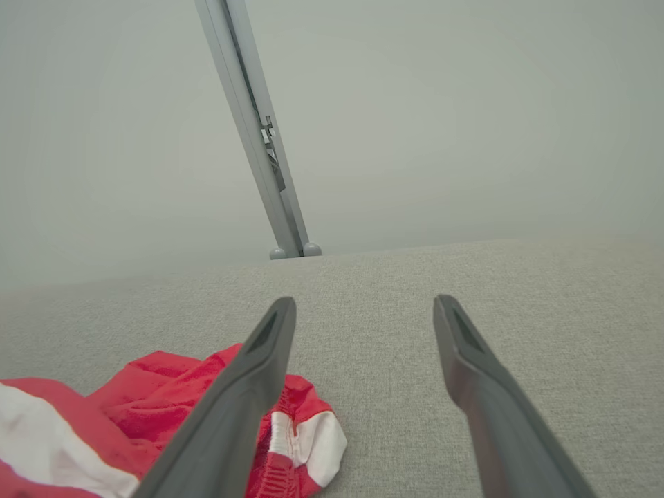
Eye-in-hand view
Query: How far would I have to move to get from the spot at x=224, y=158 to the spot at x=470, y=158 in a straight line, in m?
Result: 0.450 m
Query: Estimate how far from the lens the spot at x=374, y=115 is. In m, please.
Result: 0.575 m
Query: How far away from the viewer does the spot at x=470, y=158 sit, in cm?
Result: 57.7 cm
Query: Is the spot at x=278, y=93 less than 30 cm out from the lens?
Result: nope
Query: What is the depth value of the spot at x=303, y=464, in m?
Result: 0.181 m
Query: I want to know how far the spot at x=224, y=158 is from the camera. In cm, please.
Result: 65.8 cm
